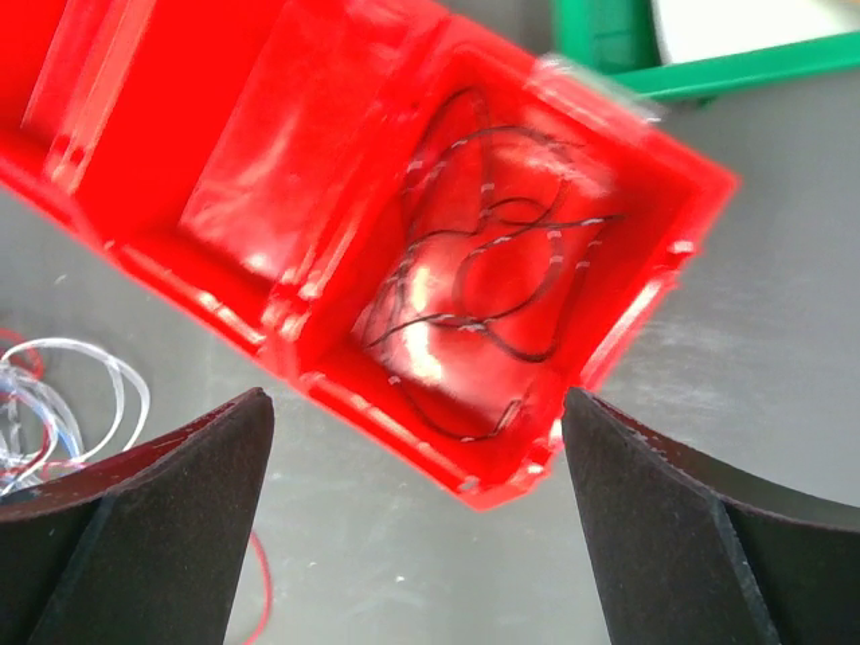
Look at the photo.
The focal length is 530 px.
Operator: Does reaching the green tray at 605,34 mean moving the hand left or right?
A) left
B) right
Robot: B
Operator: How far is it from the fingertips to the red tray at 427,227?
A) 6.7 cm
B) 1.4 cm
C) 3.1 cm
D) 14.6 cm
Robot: D
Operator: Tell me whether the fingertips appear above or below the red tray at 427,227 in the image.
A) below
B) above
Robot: A
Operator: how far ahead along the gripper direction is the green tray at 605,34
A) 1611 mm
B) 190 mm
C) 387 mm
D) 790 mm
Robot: B
